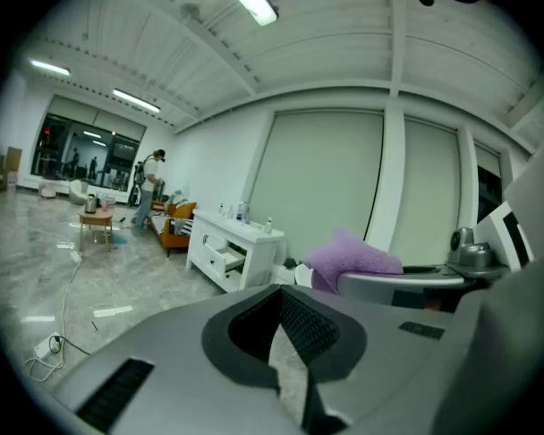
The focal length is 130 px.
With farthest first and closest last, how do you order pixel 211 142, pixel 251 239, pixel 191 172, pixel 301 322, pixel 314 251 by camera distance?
pixel 191 172 → pixel 211 142 → pixel 251 239 → pixel 314 251 → pixel 301 322

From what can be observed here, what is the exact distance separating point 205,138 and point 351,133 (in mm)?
2833

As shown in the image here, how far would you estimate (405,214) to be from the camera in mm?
962

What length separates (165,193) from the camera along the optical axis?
3.433 m

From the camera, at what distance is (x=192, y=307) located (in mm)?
66

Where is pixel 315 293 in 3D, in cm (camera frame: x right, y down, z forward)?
(3.2, 5.7, 9.0)

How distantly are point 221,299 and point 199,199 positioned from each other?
8.633 ft

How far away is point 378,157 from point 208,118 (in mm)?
3508

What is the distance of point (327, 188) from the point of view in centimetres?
142.2

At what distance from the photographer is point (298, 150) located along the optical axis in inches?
64.68

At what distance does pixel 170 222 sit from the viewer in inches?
62.18

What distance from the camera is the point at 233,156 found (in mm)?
2017

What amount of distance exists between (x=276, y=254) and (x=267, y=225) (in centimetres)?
35.4

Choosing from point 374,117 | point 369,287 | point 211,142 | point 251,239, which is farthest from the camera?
point 211,142

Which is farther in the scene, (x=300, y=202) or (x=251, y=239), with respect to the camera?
(x=300, y=202)

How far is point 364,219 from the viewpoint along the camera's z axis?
1211 millimetres

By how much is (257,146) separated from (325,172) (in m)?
1.024

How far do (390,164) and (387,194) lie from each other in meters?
0.310

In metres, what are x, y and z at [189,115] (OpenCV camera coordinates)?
(-1.942, -2.367, 2.445)

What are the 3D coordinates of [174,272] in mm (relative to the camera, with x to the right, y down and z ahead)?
(-1177, 659, 1386)

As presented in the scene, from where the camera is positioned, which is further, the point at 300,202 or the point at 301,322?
the point at 300,202

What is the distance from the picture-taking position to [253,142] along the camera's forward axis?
1.828 metres

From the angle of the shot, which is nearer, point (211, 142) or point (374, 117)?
point (374, 117)
